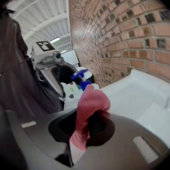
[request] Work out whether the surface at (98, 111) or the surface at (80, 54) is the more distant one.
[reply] the surface at (80, 54)
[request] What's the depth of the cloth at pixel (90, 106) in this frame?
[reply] about 74 millimetres
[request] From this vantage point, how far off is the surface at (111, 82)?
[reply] about 662 millimetres
